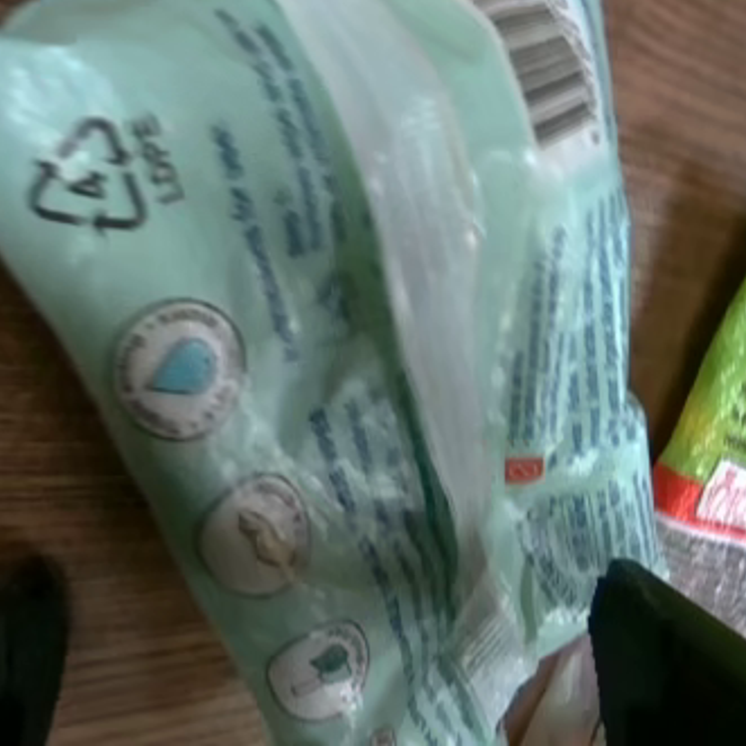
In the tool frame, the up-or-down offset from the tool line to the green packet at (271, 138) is six centimetres up.
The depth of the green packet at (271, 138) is six centimetres.
